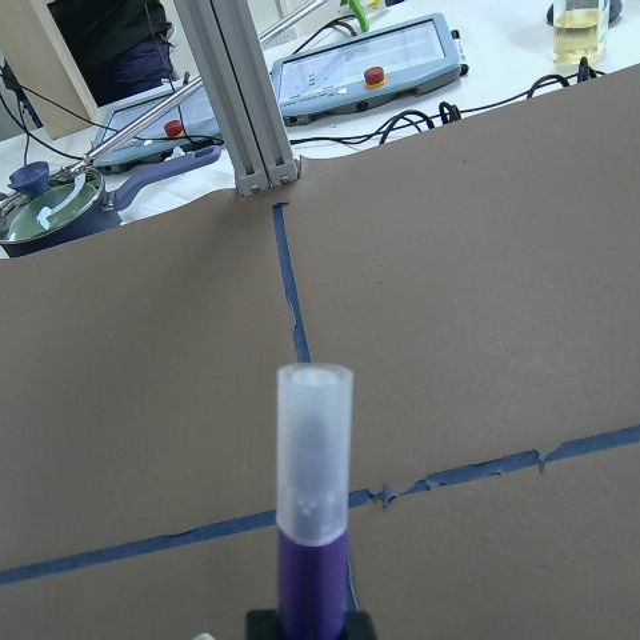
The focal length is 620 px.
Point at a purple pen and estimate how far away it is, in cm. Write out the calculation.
Position in the image: (315, 392)
Opposite edges: (278, 501), (347, 502)
Size in pixels = √((347 - 278)² + (502 - 501)²) = 69 px
Actual size ≈ 1.5 cm
Distance = focal length × actual size / size in pixels = 620 × 1.5 / 69 = 13.5 cm
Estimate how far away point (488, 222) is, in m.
0.522
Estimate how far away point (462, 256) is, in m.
0.502
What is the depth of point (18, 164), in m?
1.199
